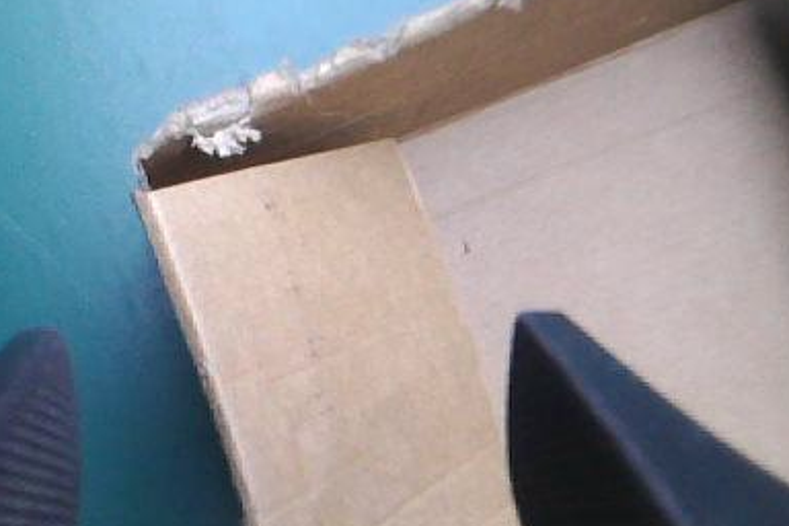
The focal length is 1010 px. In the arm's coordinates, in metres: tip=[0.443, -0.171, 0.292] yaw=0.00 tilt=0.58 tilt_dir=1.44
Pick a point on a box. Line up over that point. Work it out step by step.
Box: pixel (609, 138)
Where the gripper would land: (234, 362)
Gap right in the image ≈ 0.127 m
Gap up in the image ≈ 0.069 m
Image right, in the arm's axes = (cos(yaw), sin(yaw)) = (cos(0.00), sin(0.00)) = (1.000, 0.000)
Image up, in the arm's axes = (-sin(yaw), cos(yaw)) = (0.000, 1.000)
Move = gap right × image right + gap up × image up = 0.127 × (1.000, 0.000) + 0.069 × (0.000, 1.000) = (0.127, 0.069) m
Target = tip + move = (0.443, -0.171) + (0.127, 0.069) = (0.570, -0.102) m
Length of the move = √(0.127² + 0.069²) = 0.145 m
Lined up before moving (within 0.02 m)? 0.145 ≥ 0.02, so no
